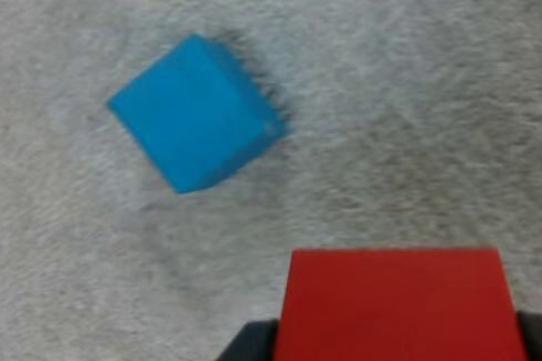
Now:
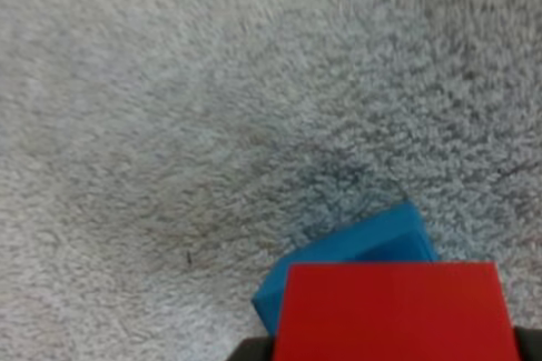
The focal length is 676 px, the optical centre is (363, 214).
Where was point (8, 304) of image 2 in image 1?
out of view
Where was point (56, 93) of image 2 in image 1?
out of view
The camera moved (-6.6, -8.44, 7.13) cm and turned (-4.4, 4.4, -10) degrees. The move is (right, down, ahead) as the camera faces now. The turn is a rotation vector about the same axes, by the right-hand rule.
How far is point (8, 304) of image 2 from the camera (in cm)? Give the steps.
Same point in image 1: out of view, so can't triangulate
Depth ≈ 17.4 cm
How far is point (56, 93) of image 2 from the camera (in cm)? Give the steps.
Same point in image 1: out of view, so can't triangulate
Depth ≈ 16.6 cm
